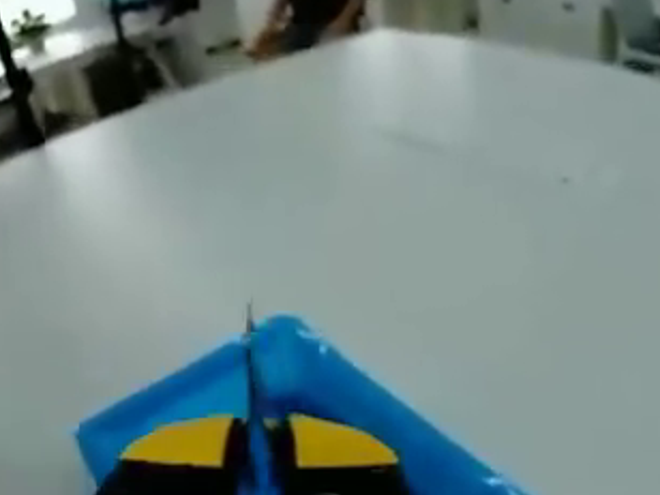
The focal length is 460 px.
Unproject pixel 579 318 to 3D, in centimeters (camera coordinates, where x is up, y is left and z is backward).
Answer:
(-5.1, -17.0, -27.2)

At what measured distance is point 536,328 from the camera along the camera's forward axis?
27.0 cm

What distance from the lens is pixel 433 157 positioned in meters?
0.47

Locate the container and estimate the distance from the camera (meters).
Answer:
(423, 470), 0.177 meters

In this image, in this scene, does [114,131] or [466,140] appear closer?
[466,140]

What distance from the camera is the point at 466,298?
0.985ft

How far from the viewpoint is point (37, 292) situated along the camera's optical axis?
1.079 ft

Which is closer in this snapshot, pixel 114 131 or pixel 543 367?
pixel 543 367

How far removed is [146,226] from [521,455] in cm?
36.3

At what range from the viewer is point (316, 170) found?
46.9cm

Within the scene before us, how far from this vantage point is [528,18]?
208.1 cm

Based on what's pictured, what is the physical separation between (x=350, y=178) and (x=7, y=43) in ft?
2.44

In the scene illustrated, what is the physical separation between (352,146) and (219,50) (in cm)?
414.5

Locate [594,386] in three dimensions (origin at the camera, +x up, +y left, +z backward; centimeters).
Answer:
(-8.5, -15.9, -22.8)

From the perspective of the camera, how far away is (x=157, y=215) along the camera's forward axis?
0.42 metres

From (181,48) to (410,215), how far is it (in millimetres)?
2058

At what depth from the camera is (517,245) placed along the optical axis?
0.34m
